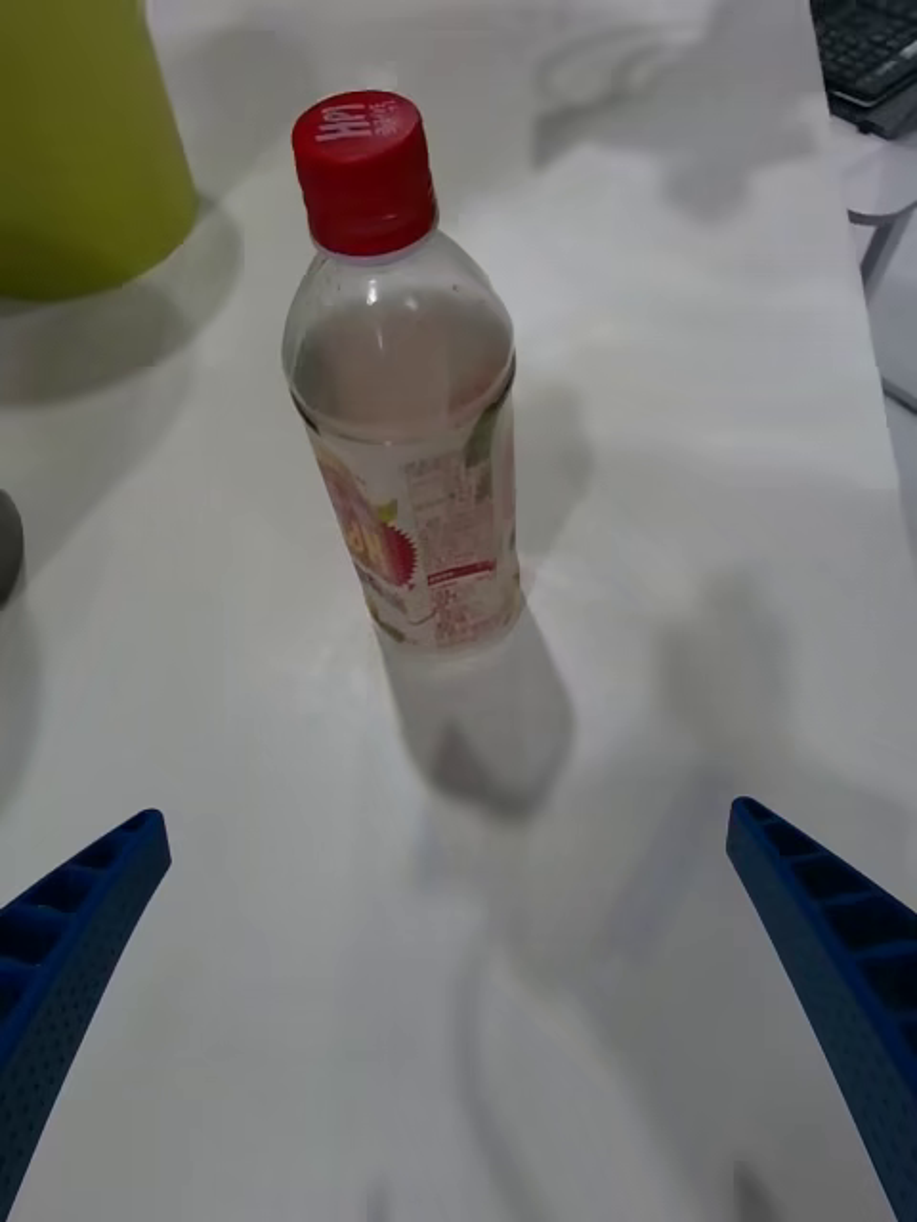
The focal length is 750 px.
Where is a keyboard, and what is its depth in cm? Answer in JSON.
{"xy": [858, 52], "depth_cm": 80.8}
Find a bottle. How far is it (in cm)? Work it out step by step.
Location: (400, 367)
Edges: (285, 374), (513, 368)
Size in the image = sqrt((513 - 285)^2 + (374 - 368)^2) = 228 px
Actual size: about 6.4 cm
Distance from the camera = focal length * actual size / size in the image = 750 * 6.4 / 228 = 21.1 cm
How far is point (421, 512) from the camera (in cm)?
24.0
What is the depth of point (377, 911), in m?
0.282
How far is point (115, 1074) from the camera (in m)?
0.262
